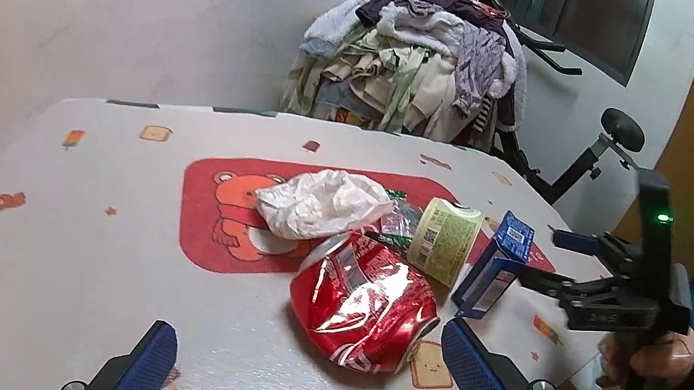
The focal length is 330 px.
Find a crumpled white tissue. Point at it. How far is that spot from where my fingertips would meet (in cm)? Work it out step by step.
Where the fingertips would meet: at (305, 313), depth ≈ 13.1 cm
Crumpled white tissue: at (322, 212), depth ≈ 27.7 cm
Forward = object depth - fingertip depth = 27.7 - 13.1 = 14.6 cm
Right of the fingertips ≈ 1.4 cm
Down from the fingertips ≈ -4.8 cm
Straight-line distance = √(forward² + right² + down²) = √(14.6² + 1.4² + (-4.8)²) = 15.4 cm
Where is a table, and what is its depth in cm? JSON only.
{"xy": [69, 257], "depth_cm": 21.6}
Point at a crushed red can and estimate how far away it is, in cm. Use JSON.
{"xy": [363, 305], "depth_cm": 21.5}
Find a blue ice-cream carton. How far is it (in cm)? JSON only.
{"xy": [496, 273], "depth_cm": 24.5}
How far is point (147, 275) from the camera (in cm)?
23.1
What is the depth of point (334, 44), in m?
0.935
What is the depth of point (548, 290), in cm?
19.7
